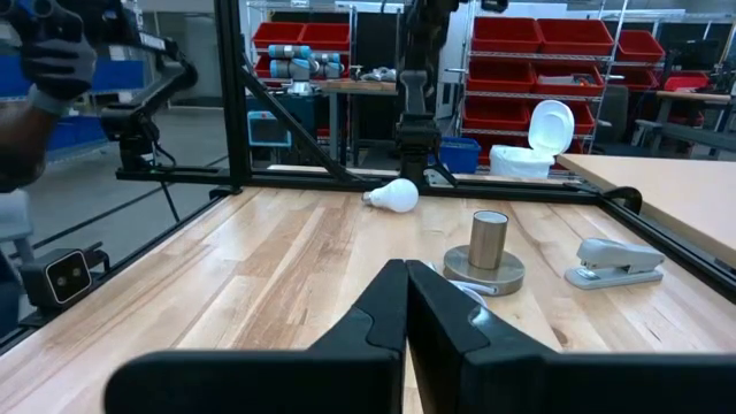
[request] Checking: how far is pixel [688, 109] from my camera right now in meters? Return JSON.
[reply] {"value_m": 3.22}
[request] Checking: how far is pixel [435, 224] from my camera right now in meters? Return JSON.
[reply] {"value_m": 0.60}
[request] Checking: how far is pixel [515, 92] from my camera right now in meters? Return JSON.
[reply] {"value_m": 2.92}
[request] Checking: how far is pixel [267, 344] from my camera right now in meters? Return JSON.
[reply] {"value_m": 0.33}
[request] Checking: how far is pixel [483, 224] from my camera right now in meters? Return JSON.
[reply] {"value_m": 0.42}
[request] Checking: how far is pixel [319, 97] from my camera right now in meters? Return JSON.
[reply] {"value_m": 2.37}
